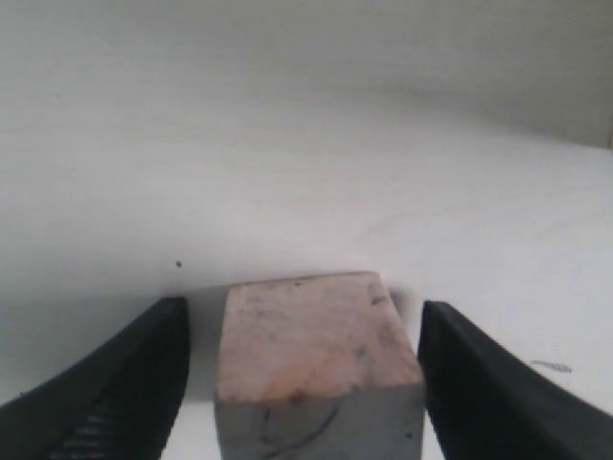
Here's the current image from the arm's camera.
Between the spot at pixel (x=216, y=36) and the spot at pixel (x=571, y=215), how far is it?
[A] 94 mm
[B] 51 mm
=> A
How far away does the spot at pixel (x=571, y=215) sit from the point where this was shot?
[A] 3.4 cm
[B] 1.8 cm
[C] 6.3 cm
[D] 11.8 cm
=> D
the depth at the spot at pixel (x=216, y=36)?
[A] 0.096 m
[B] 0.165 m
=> A
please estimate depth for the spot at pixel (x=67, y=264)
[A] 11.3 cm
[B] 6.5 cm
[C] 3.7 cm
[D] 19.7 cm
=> A
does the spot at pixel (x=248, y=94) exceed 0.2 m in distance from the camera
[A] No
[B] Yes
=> A
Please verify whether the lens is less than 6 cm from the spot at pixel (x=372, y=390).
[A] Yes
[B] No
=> B
